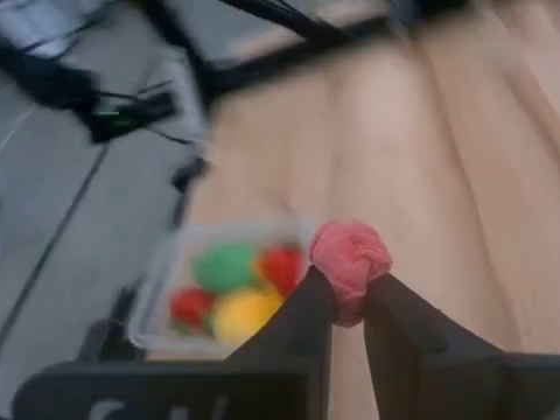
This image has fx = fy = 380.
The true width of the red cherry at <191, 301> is 3.2 cm.
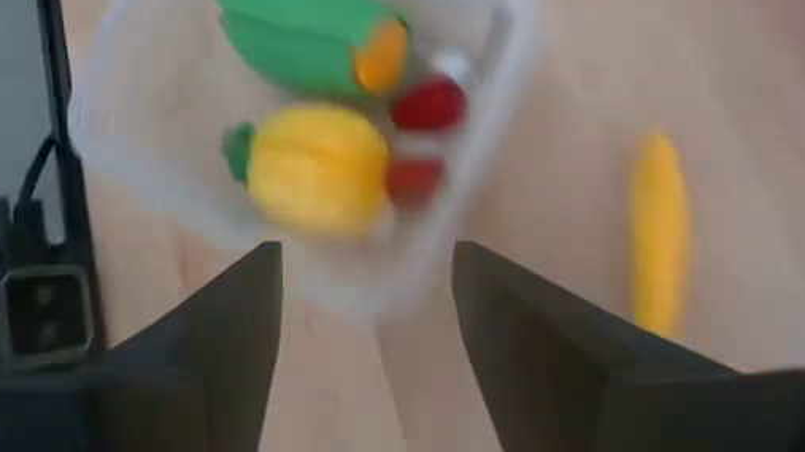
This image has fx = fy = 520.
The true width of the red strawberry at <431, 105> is 1.9 cm.
